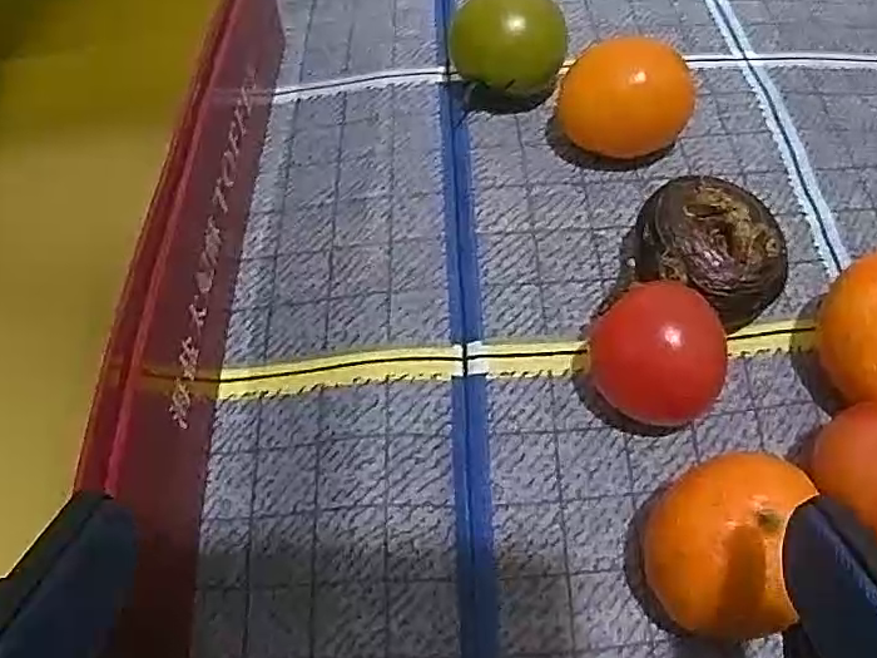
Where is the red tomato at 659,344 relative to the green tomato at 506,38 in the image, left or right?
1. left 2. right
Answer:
2. right
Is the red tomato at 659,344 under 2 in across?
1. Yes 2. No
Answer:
1. Yes
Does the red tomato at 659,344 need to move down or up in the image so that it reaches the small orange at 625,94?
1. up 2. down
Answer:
1. up
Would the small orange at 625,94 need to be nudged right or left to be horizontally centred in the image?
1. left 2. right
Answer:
1. left
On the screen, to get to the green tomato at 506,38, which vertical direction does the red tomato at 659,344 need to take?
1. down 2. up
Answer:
2. up
